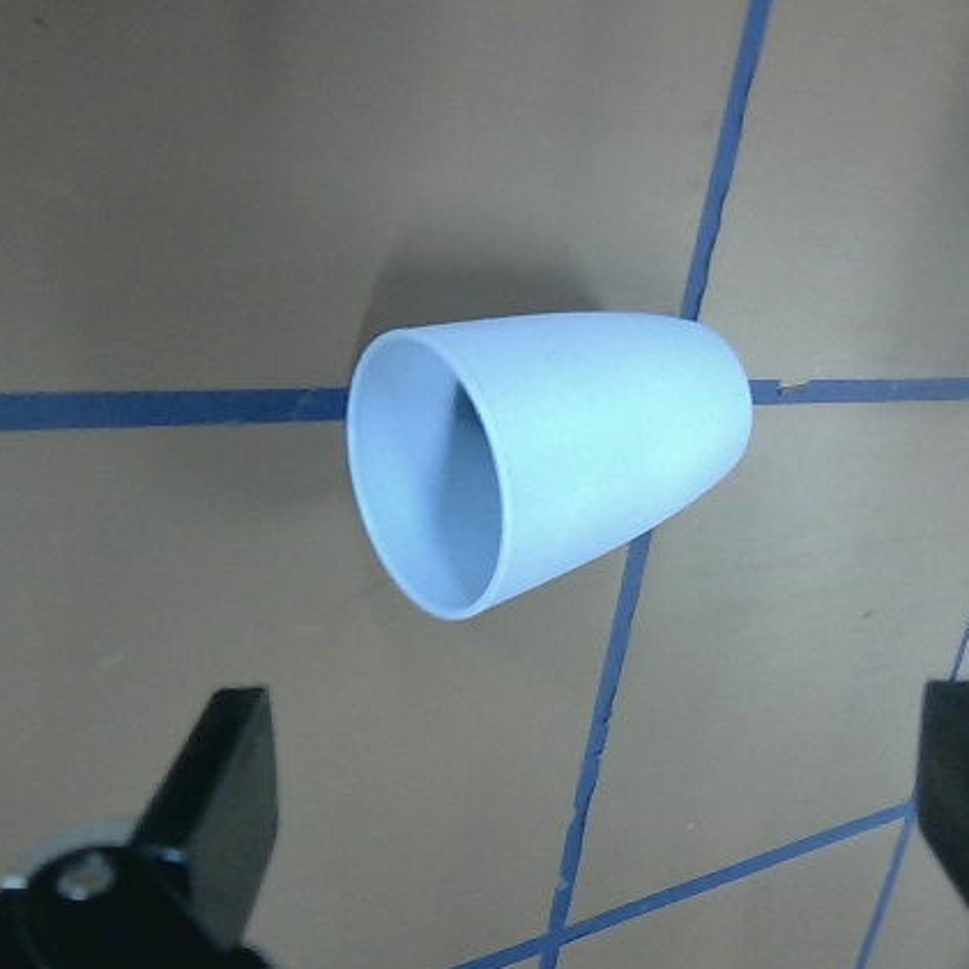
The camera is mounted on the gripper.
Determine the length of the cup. 12.3 cm
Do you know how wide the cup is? 7.4 cm
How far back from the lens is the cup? 27.6 cm
